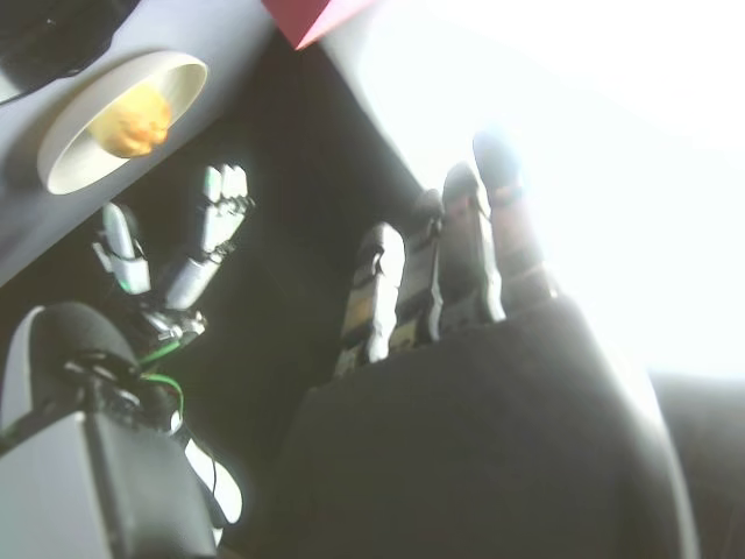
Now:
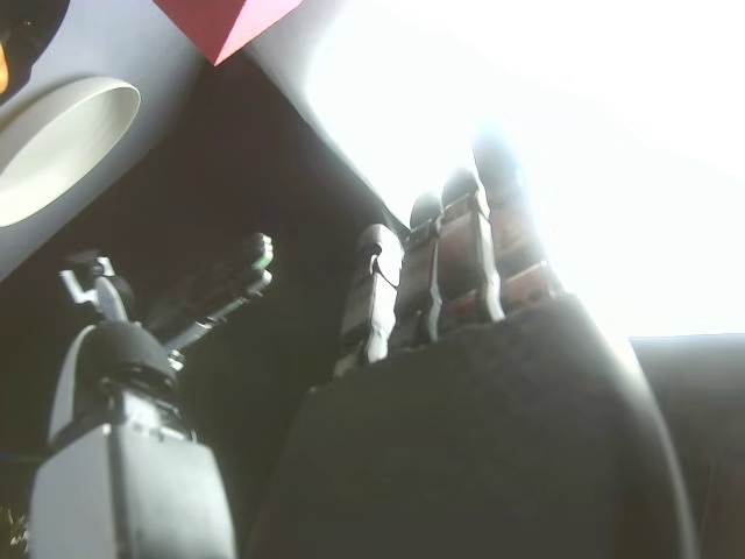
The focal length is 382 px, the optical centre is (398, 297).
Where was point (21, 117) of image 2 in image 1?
[98, 83]
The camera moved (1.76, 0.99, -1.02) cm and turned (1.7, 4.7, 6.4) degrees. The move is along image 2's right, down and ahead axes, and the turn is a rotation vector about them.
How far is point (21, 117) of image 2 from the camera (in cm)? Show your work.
In image 1: (98, 83)
Lens distortion: too large to triangulate
Depth by eye: about 29.4 cm
